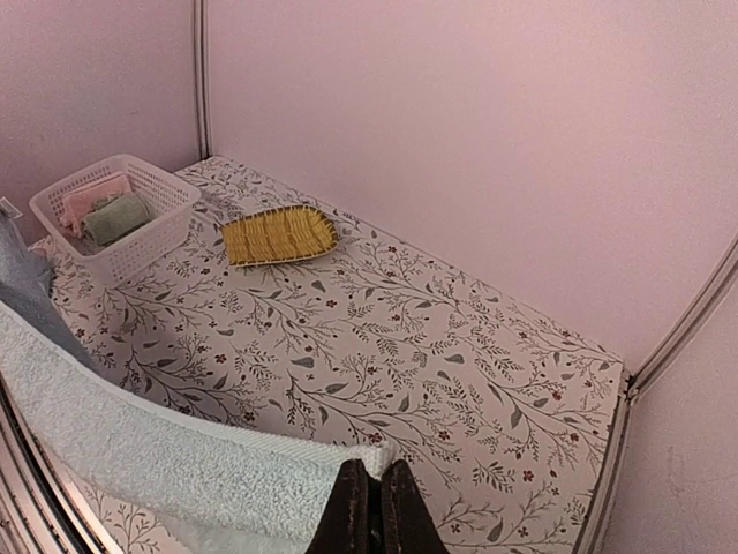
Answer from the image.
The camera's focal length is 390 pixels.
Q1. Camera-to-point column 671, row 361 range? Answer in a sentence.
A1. The camera is 514 millimetres from point column 671, row 361.

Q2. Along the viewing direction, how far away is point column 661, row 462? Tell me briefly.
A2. About 384 millimetres.

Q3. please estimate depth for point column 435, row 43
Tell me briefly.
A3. 551 millimetres.

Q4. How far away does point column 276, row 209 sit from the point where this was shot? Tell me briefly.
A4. 767 millimetres.

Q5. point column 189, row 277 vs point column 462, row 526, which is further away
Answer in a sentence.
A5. The farther one is point column 189, row 277.

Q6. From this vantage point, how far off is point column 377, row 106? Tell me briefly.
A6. Maybe 674 millimetres.

